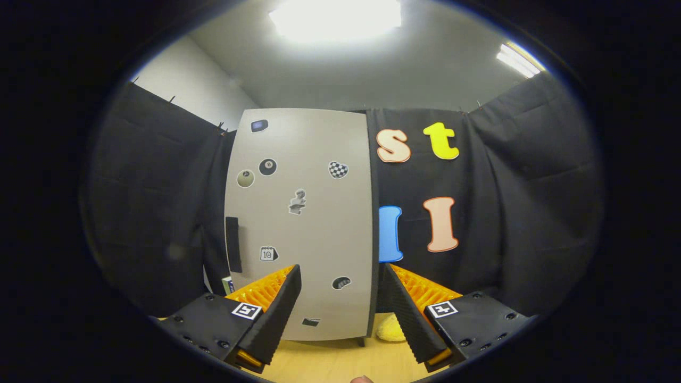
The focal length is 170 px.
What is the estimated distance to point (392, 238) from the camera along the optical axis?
747 mm

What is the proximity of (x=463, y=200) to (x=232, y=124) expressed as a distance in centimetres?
207.3

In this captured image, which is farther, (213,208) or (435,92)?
(435,92)

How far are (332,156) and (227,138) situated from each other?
48.22 inches

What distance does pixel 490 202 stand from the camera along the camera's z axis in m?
0.647

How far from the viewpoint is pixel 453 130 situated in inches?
30.11

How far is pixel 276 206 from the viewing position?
0.292 m

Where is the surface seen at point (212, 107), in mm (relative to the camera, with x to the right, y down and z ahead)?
(-1254, -988, 1053)

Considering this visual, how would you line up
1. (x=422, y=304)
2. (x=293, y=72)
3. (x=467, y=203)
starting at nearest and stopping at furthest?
(x=422, y=304) < (x=467, y=203) < (x=293, y=72)

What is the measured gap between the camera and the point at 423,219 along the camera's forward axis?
0.757 m

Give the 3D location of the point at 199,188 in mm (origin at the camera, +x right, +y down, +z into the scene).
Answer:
(-945, -78, 837)

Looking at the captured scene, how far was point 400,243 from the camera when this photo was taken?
753 mm

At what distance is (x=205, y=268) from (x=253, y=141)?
3.448 feet

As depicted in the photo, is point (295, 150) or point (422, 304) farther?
point (295, 150)

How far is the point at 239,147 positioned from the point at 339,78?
1.805 meters

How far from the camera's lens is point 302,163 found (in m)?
0.305

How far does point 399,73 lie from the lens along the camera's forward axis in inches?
51.07

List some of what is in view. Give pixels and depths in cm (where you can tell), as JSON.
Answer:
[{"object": "wood floor", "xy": [330, 362]}, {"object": "dark handle", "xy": [233, 245], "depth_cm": 26.6}, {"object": "yellow shoe", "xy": [391, 329]}]
